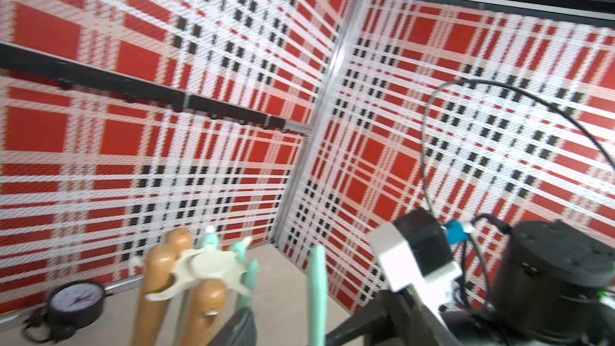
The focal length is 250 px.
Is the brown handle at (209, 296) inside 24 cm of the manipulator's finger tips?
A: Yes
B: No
A
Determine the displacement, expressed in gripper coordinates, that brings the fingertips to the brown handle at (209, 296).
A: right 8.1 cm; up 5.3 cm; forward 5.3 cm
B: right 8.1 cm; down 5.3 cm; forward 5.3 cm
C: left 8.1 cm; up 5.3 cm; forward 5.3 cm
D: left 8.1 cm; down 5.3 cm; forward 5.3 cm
D
